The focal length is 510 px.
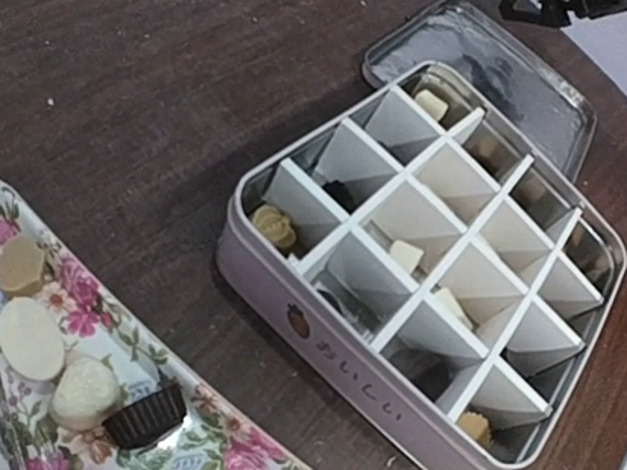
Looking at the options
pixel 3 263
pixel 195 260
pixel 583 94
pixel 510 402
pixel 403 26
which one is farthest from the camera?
pixel 583 94

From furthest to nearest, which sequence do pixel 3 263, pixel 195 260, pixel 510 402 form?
pixel 195 260 → pixel 510 402 → pixel 3 263

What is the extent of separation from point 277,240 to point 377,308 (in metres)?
0.06

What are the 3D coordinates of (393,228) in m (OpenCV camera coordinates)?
(0.042, -0.004, 0.262)

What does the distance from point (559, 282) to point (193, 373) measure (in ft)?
0.68

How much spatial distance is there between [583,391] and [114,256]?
0.966 feet

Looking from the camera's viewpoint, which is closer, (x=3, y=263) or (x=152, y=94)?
(x=3, y=263)

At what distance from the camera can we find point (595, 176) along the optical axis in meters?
0.40

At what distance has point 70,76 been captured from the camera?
0.29m

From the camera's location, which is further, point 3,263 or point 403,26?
point 403,26

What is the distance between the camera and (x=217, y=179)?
283 millimetres

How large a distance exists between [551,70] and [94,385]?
0.46 meters

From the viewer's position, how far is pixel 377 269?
234 mm

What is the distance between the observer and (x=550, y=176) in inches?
11.68

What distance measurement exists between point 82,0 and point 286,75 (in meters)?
0.16

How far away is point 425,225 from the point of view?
262 mm

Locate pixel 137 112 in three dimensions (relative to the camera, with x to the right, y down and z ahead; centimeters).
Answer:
(-10.5, -7.3, 28.9)

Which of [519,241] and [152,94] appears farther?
[152,94]

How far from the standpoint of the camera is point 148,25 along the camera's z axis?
12.78 inches

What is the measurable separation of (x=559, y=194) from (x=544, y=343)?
101mm

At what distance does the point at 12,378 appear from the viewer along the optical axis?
197mm

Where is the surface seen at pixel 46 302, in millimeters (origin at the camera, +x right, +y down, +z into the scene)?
(-126, 29, 217)

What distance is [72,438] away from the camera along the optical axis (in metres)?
0.19
